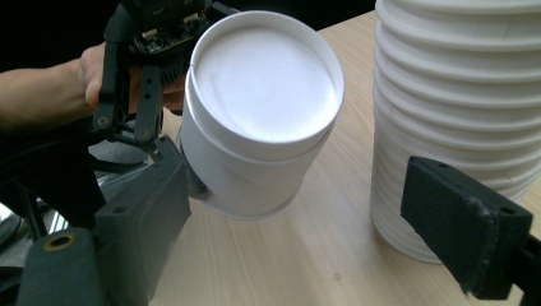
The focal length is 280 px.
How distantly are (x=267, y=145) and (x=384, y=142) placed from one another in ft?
0.306

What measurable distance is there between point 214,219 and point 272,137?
7.62 inches

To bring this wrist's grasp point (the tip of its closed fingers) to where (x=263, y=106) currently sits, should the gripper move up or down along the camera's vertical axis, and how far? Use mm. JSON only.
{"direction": "up", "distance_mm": 24}

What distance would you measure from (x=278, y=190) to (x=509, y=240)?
0.089m

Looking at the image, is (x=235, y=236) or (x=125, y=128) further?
(x=235, y=236)

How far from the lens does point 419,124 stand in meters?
0.128

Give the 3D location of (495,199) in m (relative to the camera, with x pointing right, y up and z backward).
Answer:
(0.055, -0.011, -0.067)

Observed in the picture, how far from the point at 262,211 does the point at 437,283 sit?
13.9 cm

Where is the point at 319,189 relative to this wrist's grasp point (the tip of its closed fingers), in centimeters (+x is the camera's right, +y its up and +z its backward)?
(3.9, -2.9, -15.7)

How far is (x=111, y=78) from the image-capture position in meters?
0.156

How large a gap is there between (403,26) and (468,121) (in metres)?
0.047

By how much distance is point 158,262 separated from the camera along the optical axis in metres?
0.071

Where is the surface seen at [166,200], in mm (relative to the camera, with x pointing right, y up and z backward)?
(-29, -13, -77)

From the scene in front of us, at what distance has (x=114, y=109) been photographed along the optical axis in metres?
0.154

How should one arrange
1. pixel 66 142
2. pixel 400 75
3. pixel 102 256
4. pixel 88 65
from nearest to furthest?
1. pixel 102 256
2. pixel 400 75
3. pixel 88 65
4. pixel 66 142

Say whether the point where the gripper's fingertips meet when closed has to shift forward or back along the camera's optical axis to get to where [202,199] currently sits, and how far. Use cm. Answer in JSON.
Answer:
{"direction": "forward", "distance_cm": 4.5}

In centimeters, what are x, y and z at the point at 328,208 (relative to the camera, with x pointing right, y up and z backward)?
(5.3, -5.1, -25.2)

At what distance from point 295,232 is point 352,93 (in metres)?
0.208

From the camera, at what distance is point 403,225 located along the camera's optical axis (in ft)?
0.620

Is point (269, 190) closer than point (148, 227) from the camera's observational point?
No

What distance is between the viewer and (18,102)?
28.9 centimetres

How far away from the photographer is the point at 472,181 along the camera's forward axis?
7.6cm

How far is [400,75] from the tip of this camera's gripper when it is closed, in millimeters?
64

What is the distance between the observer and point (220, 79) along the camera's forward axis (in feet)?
0.343

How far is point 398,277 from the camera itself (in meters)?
0.200

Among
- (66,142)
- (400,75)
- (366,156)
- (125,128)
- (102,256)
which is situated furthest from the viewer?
(66,142)

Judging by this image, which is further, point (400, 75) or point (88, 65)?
point (88, 65)
